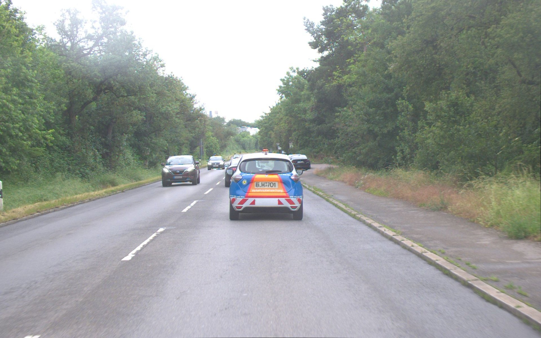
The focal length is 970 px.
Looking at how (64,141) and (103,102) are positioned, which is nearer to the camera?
(64,141)

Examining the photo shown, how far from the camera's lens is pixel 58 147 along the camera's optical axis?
50402mm

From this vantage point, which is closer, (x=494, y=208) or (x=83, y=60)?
(x=494, y=208)

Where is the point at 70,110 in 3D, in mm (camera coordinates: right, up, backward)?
(-10830, 3000, -52627)

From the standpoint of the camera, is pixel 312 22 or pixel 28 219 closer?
pixel 28 219

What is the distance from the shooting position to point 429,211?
2310 cm

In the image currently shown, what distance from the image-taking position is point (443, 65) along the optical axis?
23636 mm

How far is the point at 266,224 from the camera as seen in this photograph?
2084 cm

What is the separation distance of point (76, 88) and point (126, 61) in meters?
3.01

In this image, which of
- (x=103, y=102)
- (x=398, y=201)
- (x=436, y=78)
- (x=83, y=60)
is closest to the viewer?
(x=436, y=78)

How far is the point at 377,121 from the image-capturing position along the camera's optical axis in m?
44.9

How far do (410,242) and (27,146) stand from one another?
30.9 metres

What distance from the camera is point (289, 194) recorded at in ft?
69.4

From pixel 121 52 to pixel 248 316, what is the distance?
45589mm

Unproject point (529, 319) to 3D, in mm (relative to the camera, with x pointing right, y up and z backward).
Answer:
(2373, -1391, -8785)

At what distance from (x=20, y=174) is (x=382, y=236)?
2689 cm

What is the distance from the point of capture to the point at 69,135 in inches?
1981

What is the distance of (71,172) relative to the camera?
50.1m

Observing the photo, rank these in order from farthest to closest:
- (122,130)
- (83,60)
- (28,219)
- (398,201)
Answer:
(122,130), (83,60), (398,201), (28,219)

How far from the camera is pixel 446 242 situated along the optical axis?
15.7 m

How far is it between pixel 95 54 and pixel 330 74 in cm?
1439

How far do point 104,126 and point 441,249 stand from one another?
173ft

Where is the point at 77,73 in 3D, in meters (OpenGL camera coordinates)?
(-10.61, 5.09, -53.42)
